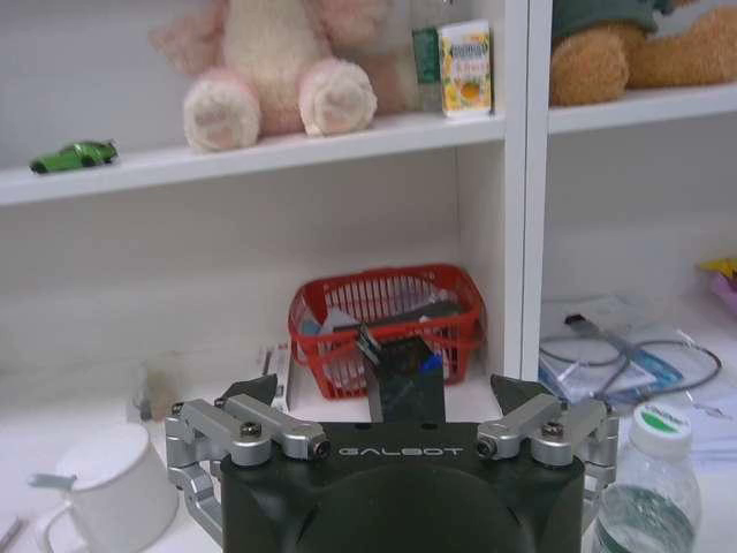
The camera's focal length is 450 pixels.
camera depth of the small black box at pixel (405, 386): 469 mm.
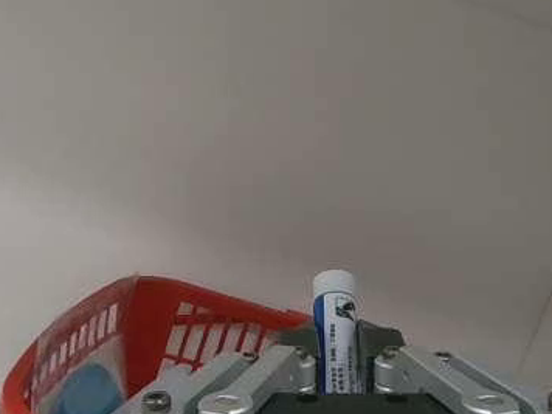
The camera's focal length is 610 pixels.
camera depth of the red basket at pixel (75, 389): 310 mm.
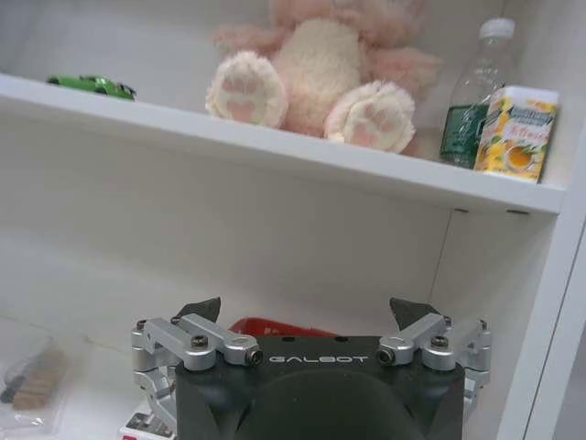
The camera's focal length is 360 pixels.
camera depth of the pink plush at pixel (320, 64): 368 mm.
